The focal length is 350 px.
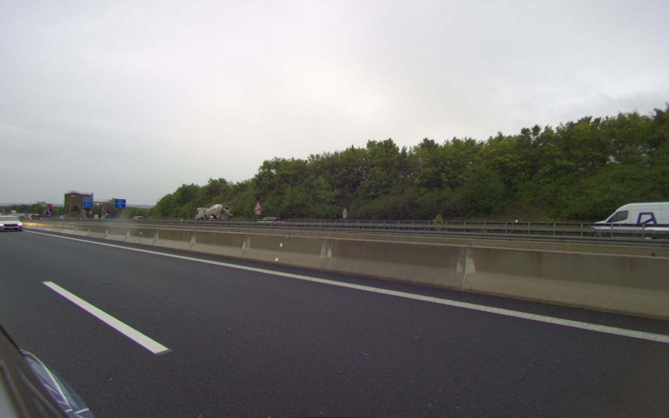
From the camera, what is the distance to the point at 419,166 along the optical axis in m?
52.5

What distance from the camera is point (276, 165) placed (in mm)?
75750

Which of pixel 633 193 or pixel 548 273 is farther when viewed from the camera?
pixel 633 193

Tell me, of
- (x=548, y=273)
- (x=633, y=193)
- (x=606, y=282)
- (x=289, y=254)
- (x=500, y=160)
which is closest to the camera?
(x=606, y=282)

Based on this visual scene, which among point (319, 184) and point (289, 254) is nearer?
point (289, 254)

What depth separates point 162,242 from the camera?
1531 centimetres

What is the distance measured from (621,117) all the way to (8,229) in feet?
215

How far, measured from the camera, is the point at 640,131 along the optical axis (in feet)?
125

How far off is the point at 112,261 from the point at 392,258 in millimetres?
9231

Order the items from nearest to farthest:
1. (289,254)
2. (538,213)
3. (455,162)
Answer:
1. (289,254)
2. (538,213)
3. (455,162)

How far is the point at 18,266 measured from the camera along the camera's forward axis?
10.3 m

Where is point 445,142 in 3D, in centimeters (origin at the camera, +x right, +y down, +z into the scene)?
(1770, -966, 5321)

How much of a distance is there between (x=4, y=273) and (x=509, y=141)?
5035cm

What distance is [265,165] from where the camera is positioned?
78.4 metres

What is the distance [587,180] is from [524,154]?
22.9ft

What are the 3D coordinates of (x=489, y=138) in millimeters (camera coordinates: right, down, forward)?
(23112, -9791, 50316)

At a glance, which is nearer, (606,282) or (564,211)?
(606,282)

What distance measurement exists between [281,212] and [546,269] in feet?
201

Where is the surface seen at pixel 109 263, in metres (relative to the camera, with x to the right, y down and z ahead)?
(-6.83, 1.68, 10.81)

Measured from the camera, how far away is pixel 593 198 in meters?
34.3

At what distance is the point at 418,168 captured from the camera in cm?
4971

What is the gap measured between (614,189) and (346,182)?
35.5 metres

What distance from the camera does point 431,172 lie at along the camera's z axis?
4742 cm
